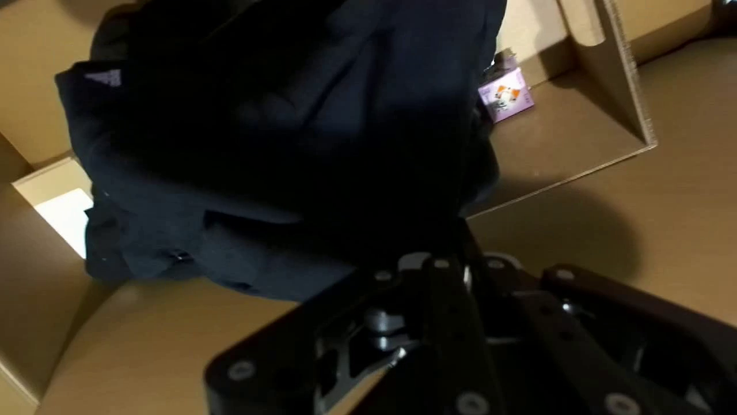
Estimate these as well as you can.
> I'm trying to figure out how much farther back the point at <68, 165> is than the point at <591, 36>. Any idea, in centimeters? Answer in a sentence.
The distance from the camera to the point at <68, 165> exceeds that to the point at <591, 36> by 29 centimetres.
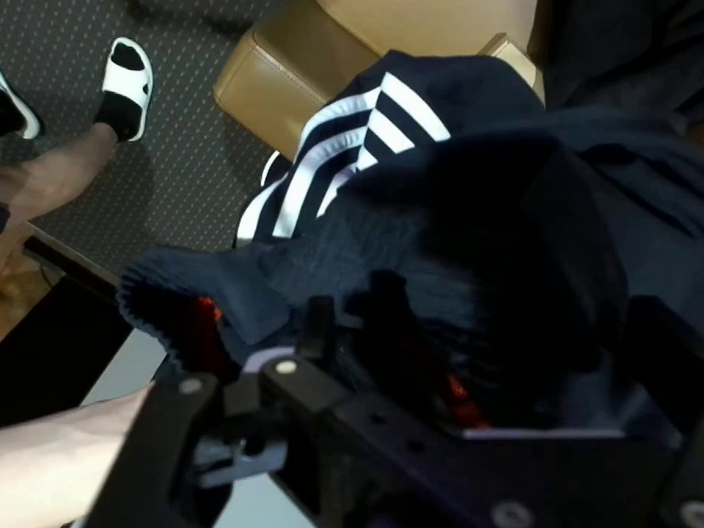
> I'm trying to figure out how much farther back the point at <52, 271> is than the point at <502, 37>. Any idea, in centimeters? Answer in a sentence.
The distance from the camera to the point at <52, 271> exceeds that to the point at <502, 37> by 105 centimetres.
